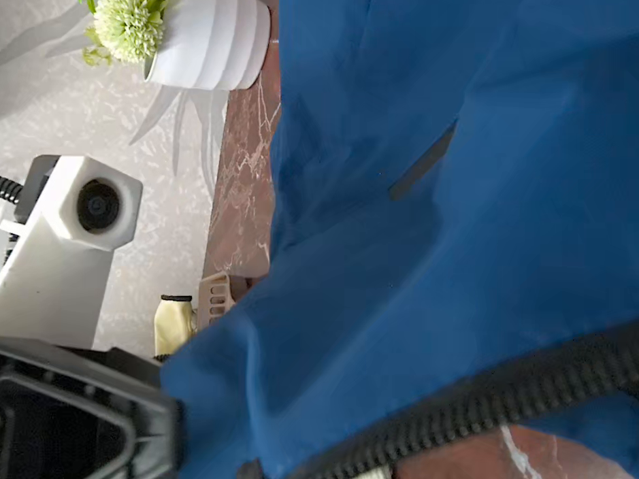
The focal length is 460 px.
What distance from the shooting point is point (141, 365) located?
15.9 cm

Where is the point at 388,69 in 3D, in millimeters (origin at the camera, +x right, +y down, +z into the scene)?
(34, -84, 247)

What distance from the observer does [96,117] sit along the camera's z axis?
0.576 metres

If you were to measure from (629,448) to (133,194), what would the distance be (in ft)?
0.632

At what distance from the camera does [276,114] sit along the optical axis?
448 mm

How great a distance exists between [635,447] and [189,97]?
60.9cm

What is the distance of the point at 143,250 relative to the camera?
0.629 m

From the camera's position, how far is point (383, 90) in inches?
9.96

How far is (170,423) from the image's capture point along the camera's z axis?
11.2cm

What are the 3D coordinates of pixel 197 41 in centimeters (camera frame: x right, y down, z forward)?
(-12.3, -18.4, 43.7)

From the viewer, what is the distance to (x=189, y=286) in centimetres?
66.6

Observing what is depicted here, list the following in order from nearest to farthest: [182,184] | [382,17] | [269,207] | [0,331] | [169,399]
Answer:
[169,399], [0,331], [382,17], [269,207], [182,184]

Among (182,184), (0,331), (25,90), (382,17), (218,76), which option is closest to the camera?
(0,331)

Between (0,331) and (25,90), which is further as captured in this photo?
(25,90)

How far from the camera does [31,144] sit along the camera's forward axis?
21.33 inches

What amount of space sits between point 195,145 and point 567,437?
1.893 feet

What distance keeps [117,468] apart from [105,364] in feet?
0.176

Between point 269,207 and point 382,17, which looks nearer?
point 382,17

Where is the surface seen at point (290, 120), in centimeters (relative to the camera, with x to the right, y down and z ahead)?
(-2.1, -7.4, 30.0)

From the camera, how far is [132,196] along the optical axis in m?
0.192

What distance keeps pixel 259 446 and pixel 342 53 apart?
0.212 m

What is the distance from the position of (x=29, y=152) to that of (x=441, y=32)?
533mm
